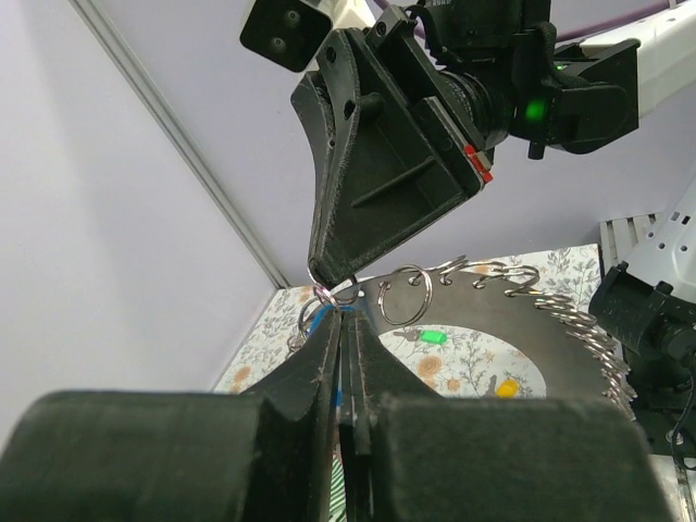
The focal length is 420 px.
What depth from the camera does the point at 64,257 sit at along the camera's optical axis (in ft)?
2.258

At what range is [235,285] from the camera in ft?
3.258

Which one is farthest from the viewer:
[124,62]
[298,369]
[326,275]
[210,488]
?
[124,62]

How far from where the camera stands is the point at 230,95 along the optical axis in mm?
806

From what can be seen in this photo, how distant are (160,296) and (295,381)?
0.827 metres

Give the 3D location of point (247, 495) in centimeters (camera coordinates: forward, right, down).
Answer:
(3.1, -0.8, 1.7)

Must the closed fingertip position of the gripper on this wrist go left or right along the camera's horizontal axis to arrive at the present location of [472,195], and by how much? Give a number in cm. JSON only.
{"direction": "right", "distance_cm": 5.9}

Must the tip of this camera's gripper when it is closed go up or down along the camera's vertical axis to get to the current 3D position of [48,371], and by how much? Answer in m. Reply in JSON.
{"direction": "down", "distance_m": 0.144}

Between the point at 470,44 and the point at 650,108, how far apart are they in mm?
143

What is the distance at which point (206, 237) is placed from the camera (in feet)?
3.081

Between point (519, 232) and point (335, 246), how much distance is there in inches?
27.99

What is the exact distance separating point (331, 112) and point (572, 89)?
15.0 centimetres

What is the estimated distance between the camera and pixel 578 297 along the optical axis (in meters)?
0.624

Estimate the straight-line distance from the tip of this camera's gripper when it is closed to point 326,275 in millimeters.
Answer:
18

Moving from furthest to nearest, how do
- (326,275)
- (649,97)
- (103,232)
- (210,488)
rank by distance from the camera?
1. (103,232)
2. (649,97)
3. (326,275)
4. (210,488)

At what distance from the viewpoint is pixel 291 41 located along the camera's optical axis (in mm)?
232

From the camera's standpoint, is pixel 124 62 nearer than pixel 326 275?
No

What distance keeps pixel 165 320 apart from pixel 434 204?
76.2cm

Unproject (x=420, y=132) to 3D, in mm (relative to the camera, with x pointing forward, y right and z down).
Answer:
(192, 32, -61)

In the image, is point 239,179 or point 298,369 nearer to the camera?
point 298,369

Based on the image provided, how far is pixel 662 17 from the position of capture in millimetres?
281

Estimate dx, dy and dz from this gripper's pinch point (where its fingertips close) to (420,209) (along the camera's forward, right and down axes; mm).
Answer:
(43, 35, -45)

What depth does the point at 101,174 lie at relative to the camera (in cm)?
75.7

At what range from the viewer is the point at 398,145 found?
0.199 metres

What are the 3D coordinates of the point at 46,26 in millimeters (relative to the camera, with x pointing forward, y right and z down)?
(708, -515, -406)

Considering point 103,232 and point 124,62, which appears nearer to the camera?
point 103,232

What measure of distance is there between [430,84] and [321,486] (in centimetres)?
18.4
